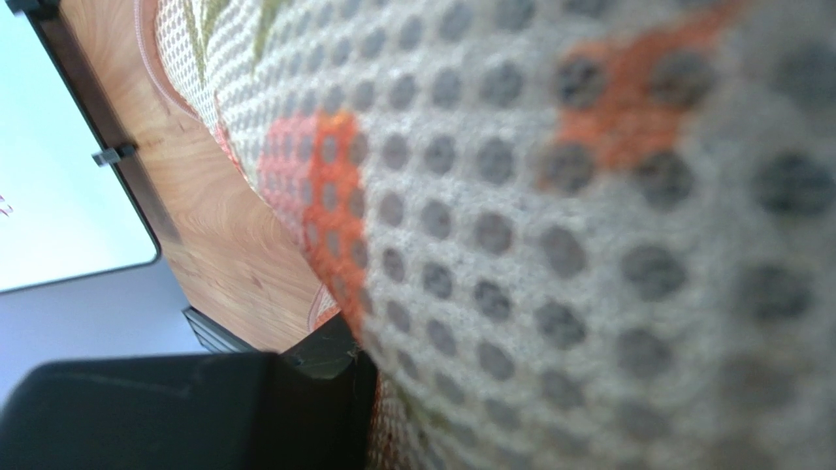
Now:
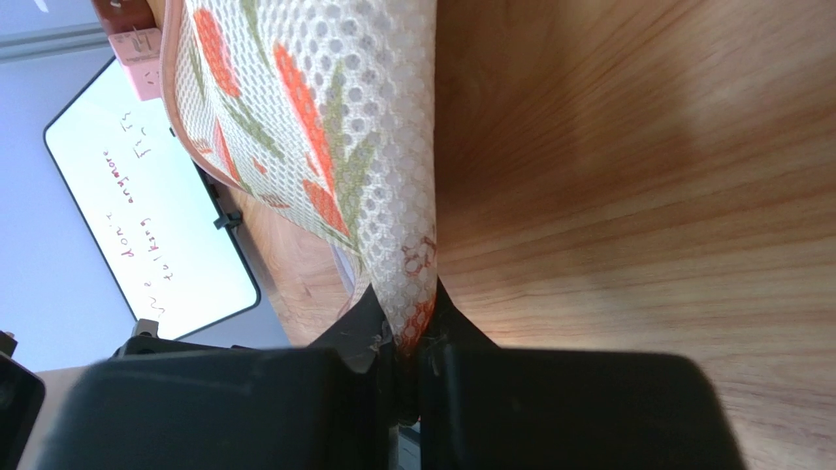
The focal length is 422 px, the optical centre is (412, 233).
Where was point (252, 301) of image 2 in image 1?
[148, 258]
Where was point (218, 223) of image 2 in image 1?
[100, 158]
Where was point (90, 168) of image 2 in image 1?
out of view
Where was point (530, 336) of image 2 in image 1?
out of view
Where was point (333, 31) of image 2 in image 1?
out of view
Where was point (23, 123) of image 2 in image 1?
out of view
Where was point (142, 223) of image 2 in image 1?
out of view
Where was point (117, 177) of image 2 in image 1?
out of view
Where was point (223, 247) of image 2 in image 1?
[104, 187]
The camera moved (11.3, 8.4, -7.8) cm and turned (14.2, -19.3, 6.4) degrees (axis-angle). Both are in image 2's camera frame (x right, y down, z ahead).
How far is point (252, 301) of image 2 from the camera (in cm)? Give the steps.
Same point in image 1: (148, 258)
Lens distortion: small
Without the rotation = (148, 258) rotated by (-14.2, 19.3, -6.4) degrees = (318, 377)
Disparity in y = 377 - 301 = 76 px
Pixels from centre = 377 - 233 = 144 px
Depth = (focal length * move down - pixels from centre * move ahead) / disparity = (422 * 8.4 - 144 * (-7.8)) / 76 = (3544.8 - (-1123.2)) / 76 = 4668 / 76 = 61.4 cm
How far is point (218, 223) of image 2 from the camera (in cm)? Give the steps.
Same point in image 1: (100, 158)
Lens distortion: small
Without the rotation = (100, 158) rotated by (-14.2, 19.3, -6.4) degrees = (283, 290)
Disparity in y = 290 - 223 = 67 px
Pixels from centre = 290 - 233 = 57 px
Depth = (focal length * move down - pixels from centre * move ahead) / disparity = (422 * 8.4 - 57 * (-7.8)) / 67 = (3544.8 - (-444.6)) / 67 = 3989.4 / 67 = 59.5 cm
